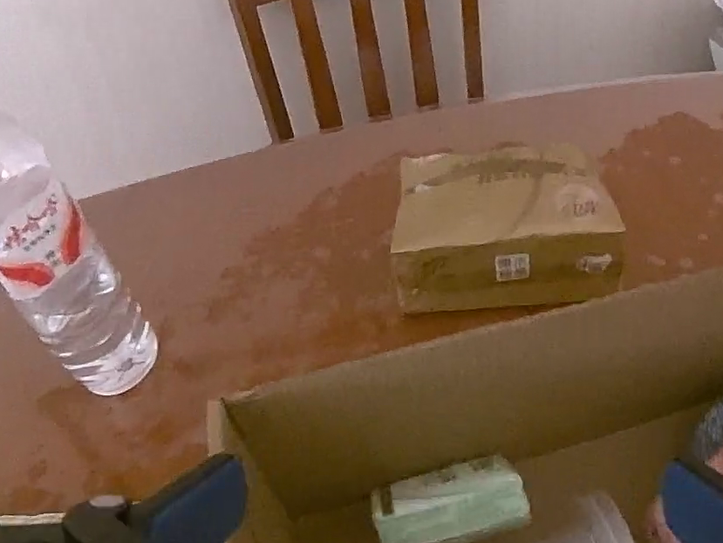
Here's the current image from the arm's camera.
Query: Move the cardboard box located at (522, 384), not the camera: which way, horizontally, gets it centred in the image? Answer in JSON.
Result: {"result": "left"}
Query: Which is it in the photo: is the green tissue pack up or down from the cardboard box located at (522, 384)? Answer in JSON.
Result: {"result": "down"}
